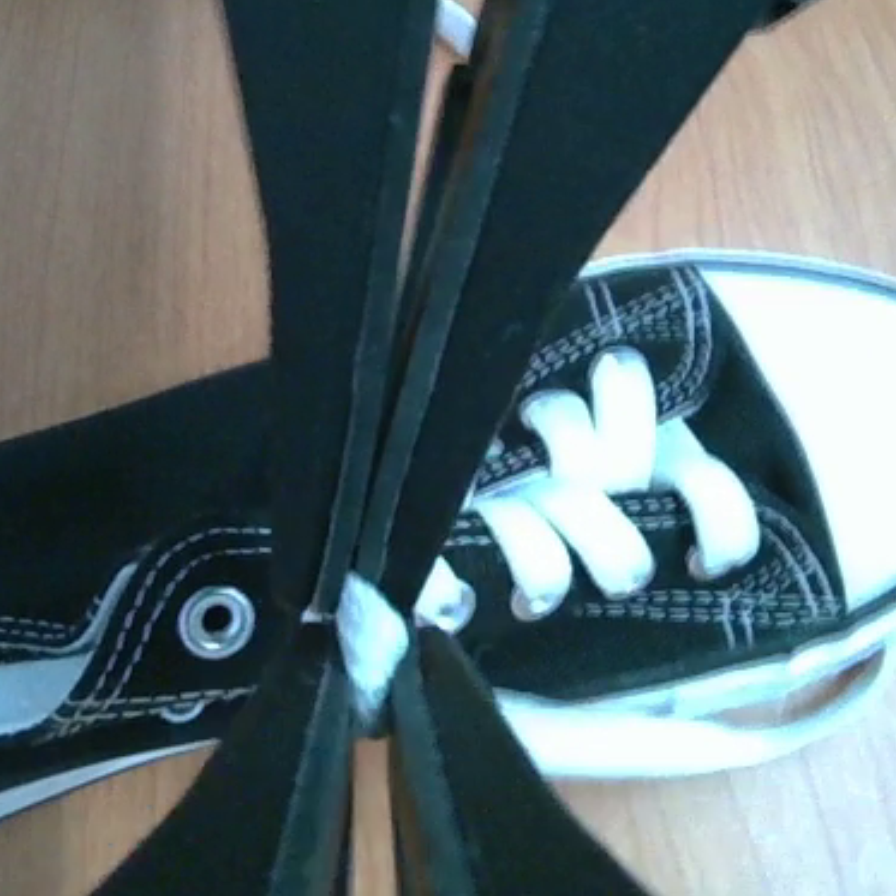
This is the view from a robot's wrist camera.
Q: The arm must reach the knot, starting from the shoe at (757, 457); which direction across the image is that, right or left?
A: left
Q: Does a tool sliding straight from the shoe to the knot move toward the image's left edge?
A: yes
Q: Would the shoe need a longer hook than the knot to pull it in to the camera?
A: yes
